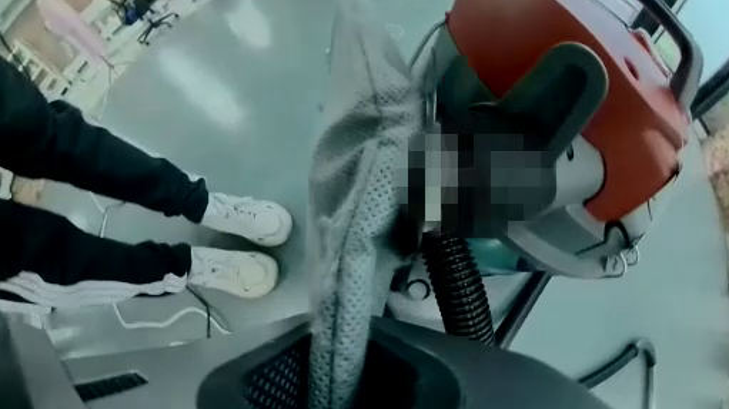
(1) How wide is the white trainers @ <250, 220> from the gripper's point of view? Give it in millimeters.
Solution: Approximately 87 mm.
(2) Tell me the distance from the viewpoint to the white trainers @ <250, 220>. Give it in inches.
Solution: Around 17.4 in.
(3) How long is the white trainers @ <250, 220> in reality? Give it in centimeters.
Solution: It comes to about 18.3 cm.
